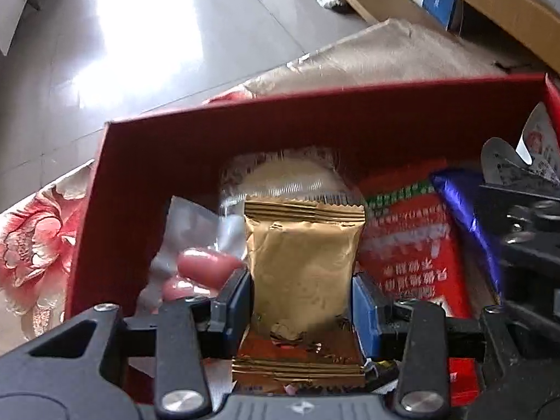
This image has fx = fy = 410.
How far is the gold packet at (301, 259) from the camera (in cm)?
15.6
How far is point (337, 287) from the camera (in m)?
0.14
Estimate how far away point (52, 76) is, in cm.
86.7
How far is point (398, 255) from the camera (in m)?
0.20
